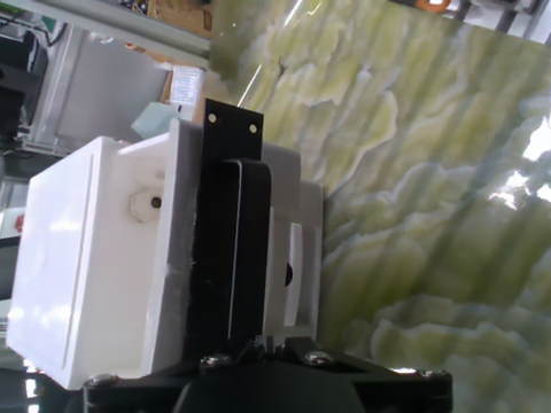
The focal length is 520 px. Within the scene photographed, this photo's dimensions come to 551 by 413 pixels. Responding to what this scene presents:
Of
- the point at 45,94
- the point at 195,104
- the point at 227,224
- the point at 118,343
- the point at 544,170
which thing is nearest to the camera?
the point at 227,224

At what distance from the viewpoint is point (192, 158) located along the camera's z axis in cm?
27.3

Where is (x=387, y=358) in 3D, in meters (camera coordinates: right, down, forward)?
(0.082, 0.111, 0.379)

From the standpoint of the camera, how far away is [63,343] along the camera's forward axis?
13.63 inches

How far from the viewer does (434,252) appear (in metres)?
0.359

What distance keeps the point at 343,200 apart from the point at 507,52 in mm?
169

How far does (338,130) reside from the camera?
1.513ft

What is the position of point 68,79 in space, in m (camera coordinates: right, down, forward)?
(-0.696, -0.426, 1.749)

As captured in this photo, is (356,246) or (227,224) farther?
(356,246)

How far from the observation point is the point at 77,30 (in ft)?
5.504

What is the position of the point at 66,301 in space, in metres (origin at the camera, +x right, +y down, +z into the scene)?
(-0.143, 0.064, 0.356)

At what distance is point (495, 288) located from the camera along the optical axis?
31.8 centimetres

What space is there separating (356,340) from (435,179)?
0.457ft

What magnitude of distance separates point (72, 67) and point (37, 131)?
263 mm

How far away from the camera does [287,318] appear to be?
16.46 inches

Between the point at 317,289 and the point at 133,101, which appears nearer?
the point at 317,289

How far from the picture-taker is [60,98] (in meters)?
1.770

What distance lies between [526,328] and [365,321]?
0.127 metres

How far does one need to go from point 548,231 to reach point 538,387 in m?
0.087

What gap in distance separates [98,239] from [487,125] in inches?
10.45

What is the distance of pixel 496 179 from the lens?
1.075 feet

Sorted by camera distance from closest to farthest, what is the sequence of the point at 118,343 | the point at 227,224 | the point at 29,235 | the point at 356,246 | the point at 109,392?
the point at 109,392 → the point at 227,224 → the point at 118,343 → the point at 356,246 → the point at 29,235
